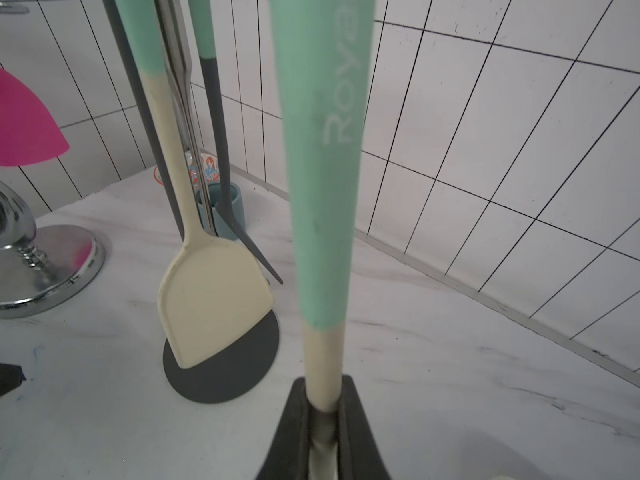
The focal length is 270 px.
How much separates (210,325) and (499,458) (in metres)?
0.328

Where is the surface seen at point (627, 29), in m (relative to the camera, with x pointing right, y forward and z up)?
(0.272, 0.235, 0.173)

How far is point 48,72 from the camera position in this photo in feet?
1.462

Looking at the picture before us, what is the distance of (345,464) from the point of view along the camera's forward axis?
6.3 cm

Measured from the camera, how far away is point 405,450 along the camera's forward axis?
28.3 cm

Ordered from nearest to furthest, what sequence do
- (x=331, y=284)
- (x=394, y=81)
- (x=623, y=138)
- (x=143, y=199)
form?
(x=331, y=284) < (x=623, y=138) < (x=394, y=81) < (x=143, y=199)

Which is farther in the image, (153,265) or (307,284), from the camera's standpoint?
(153,265)

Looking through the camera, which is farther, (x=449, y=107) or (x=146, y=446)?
(x=449, y=107)

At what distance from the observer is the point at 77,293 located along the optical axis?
1.230 feet

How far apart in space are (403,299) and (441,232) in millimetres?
122

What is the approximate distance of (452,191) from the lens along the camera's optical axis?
393 mm

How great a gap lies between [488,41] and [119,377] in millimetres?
541

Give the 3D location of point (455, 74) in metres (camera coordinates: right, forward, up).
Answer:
(0.163, 0.322, 0.186)

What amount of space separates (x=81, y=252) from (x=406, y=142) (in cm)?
50.3

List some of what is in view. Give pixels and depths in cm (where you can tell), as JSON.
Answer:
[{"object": "spatula", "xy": [321, 208]}, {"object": "chrome stand", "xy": [33, 270], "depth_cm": 36.9}]

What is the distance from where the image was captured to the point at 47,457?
0.256m

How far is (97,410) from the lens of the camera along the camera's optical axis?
0.285 m

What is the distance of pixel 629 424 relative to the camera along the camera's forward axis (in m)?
0.320
